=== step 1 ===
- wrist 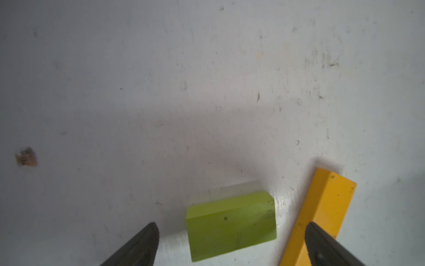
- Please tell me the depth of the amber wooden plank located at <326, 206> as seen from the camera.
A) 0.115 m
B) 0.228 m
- A)
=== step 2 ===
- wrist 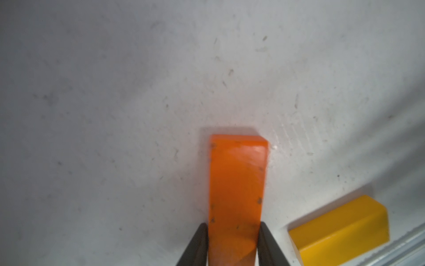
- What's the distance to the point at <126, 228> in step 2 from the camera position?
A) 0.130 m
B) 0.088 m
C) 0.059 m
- B)
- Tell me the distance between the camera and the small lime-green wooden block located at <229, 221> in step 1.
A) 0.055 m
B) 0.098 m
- B)
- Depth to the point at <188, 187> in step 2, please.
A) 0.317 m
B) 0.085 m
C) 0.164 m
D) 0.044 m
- B)
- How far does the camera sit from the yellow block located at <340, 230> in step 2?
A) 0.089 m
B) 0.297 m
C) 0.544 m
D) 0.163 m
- A)
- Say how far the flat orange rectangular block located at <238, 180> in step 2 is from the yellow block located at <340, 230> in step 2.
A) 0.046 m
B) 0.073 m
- B)
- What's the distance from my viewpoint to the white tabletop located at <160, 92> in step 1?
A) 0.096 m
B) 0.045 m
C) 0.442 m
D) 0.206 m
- A)
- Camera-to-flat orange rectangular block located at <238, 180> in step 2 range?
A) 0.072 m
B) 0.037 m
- A)
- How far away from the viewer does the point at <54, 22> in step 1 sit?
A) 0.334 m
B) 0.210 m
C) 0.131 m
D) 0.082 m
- D)
